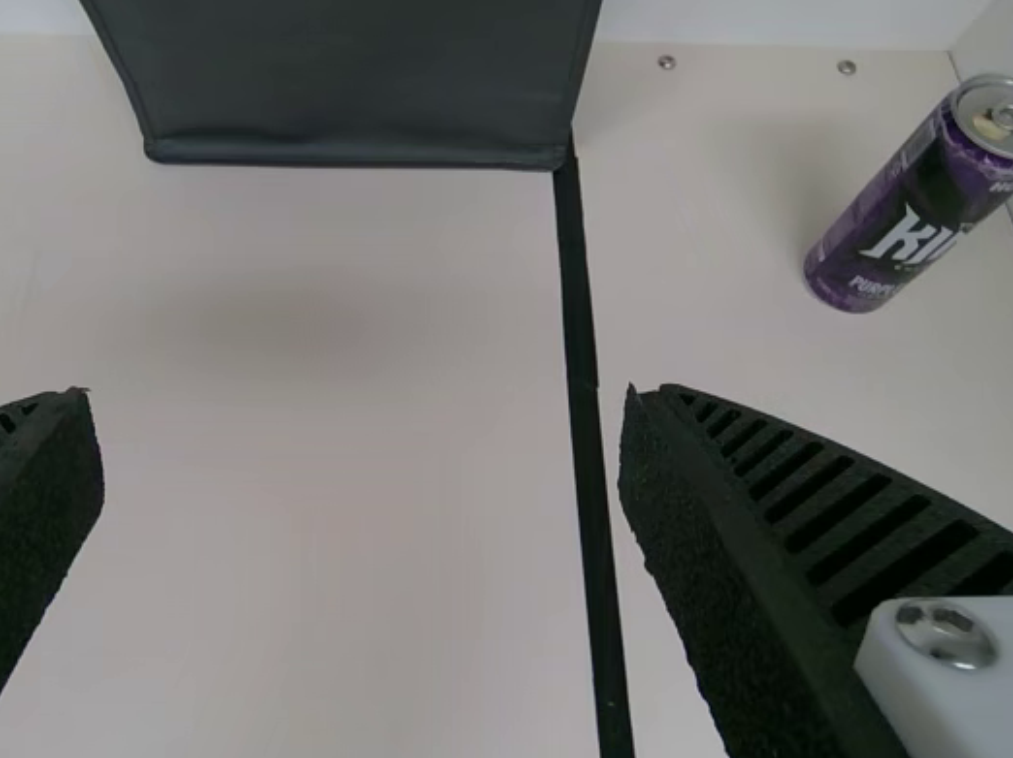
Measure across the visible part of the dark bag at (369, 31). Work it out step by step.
True size ≈ 28.7 cm
Opposite edges: (99, 31), (592, 31)
Size in pixels = 592 - 99 = 493 px
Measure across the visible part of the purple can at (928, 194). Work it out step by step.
True size ≈ 5.3 cm
Opposite edges: (895, 156), (961, 233)
Size in pixels = √((961 - 895)² + (233 - 156)²) = 101 px
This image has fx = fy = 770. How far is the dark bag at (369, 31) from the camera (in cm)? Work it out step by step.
Depth = focal length · true size / size in pixels = 770 · 28.7 / 493 = 44.8 cm
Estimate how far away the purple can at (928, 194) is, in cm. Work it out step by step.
Depth = focal length · true size / size in pixels = 770 · 5.3 / 101 = 40.4 cm
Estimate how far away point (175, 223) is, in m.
0.515
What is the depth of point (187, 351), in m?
0.475
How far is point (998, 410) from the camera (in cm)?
46.7
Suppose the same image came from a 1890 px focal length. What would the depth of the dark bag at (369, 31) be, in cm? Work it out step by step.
Depth = focal length · true size / size in pixels = 1890 · 28.7 / 493 = 110.0 cm
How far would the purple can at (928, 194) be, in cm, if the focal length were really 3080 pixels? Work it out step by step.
Depth = focal length · true size / size in pixels = 3080 · 5.3 / 101 = 161.6 cm
